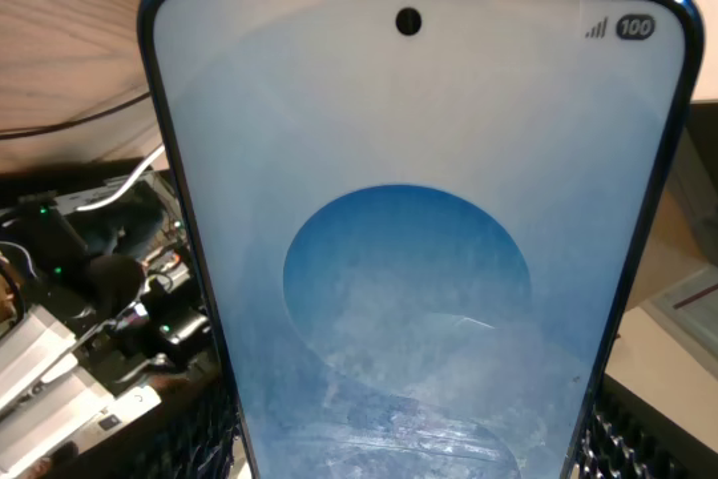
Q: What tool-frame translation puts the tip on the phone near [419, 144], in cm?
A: right by 0.2cm; up by 5.7cm; back by 0.6cm
